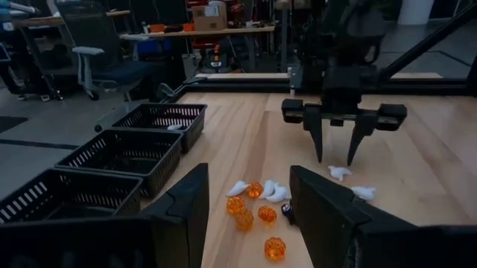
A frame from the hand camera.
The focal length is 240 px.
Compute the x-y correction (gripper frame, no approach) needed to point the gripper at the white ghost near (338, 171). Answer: 13.3 centimetres to the right, 11.4 centimetres down
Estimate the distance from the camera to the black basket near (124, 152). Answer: 43.4 centimetres
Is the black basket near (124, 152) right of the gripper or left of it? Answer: left
